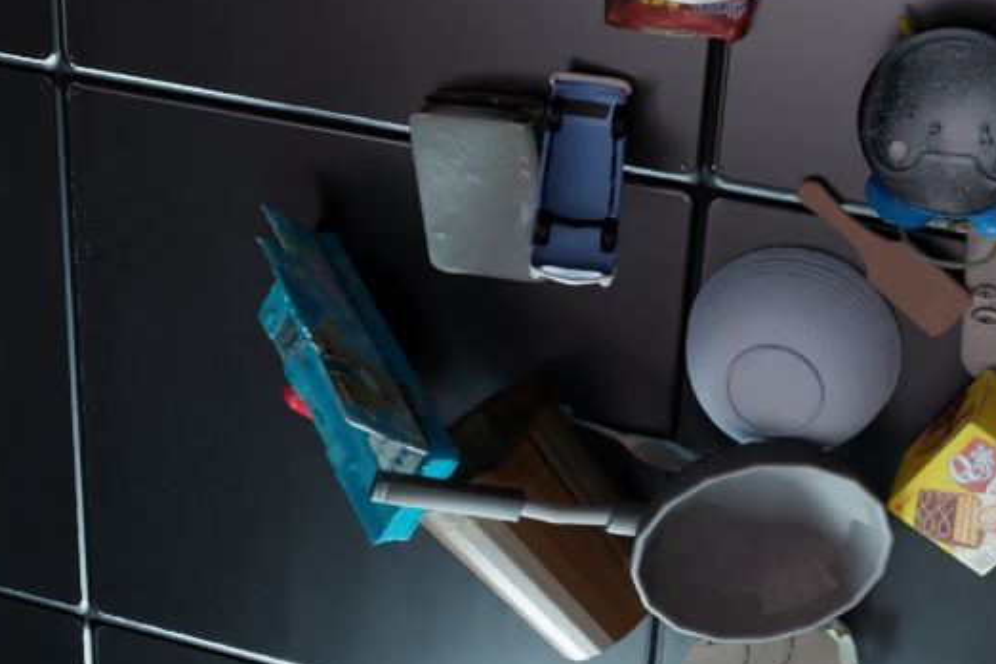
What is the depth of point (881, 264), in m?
1.16
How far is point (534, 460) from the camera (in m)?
1.20
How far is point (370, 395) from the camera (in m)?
1.17
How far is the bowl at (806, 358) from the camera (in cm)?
118.6
